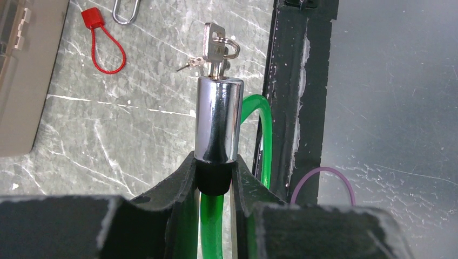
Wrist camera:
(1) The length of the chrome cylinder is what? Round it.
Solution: 0.04 m
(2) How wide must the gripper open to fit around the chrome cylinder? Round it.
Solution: 0.02 m
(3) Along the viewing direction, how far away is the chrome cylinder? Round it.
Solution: 0.10 m
